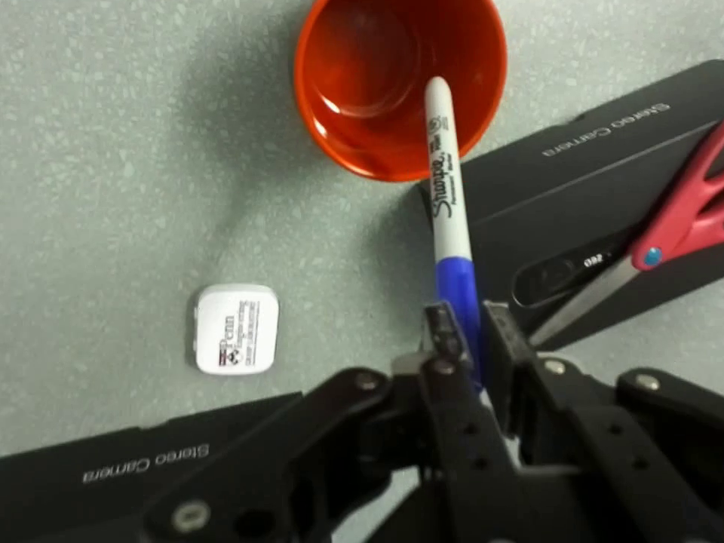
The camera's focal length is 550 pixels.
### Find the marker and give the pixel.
<448, 182>

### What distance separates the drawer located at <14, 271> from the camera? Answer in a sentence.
This photo doesn't show any drawer.

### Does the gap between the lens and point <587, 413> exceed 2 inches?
Yes

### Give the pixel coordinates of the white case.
<236, 329>

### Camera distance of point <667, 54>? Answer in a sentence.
The distance from the camera to point <667, 54> is 13.2 inches.

